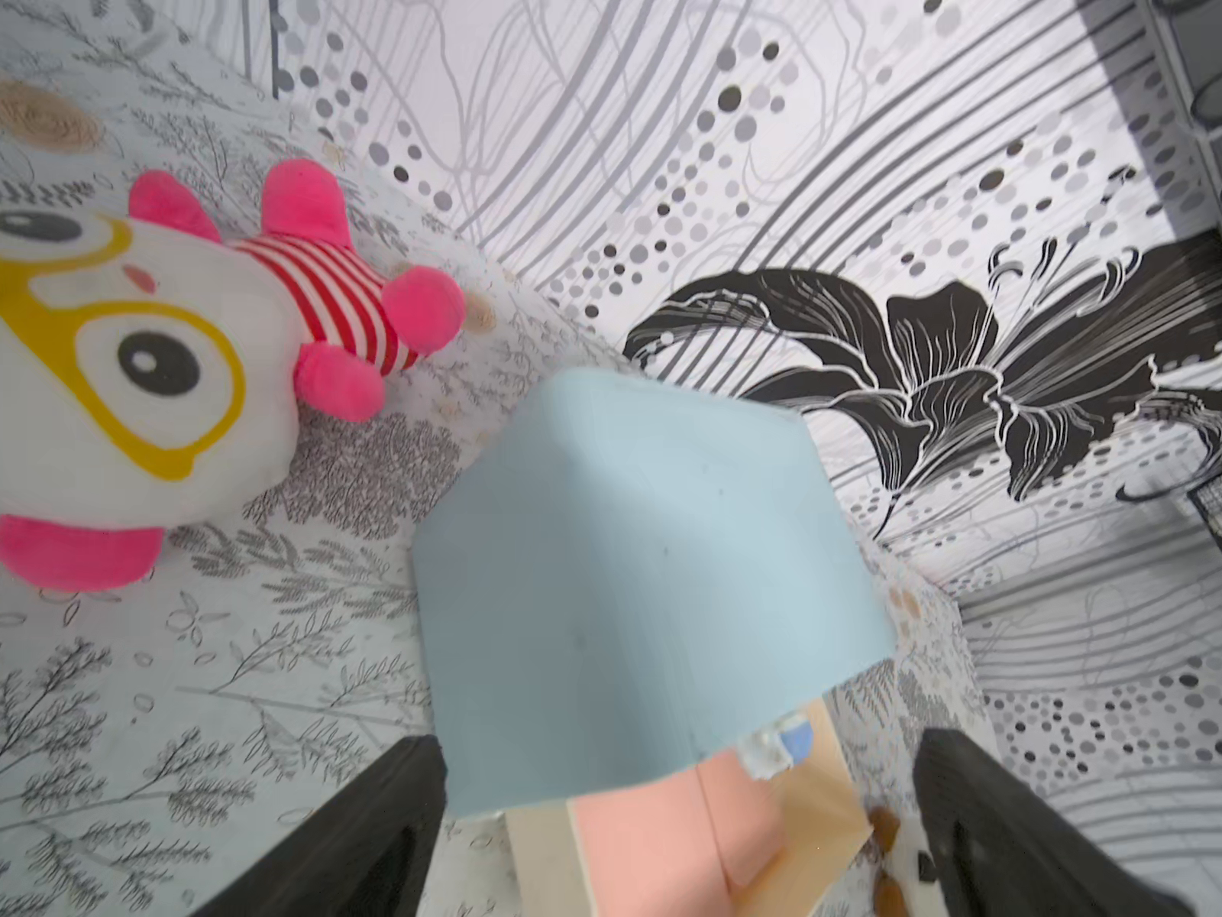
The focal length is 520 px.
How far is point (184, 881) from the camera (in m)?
0.182
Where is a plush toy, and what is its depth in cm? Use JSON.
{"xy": [130, 348], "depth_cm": 17.5}
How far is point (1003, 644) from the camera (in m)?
0.766
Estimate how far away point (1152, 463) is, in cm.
58.9
